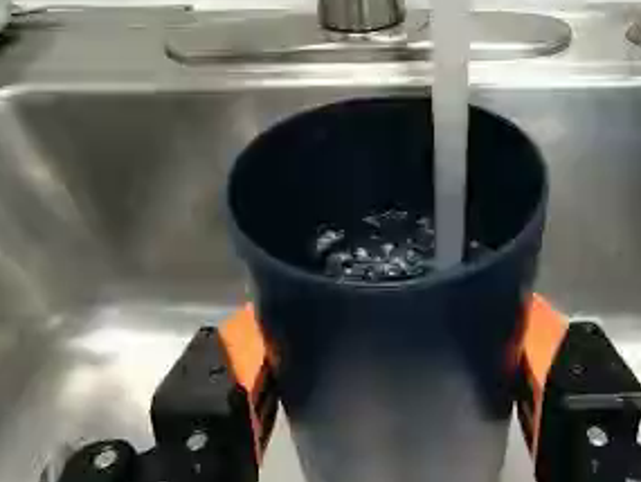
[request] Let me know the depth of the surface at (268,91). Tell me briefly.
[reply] 0.329 meters.
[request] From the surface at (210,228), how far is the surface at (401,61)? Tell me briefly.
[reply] About 0.182 meters.
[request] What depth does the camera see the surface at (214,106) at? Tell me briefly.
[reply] Estimated at 0.342 meters.
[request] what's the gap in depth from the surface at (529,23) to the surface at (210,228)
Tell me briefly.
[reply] The surface at (210,228) is 0.074 meters farther back.
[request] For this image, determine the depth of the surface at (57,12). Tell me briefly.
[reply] Close to 0.435 meters.
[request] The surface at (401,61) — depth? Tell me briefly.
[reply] 0.313 meters or so.
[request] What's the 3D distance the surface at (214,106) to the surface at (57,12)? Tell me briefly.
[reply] Somewhere around 0.190 meters.
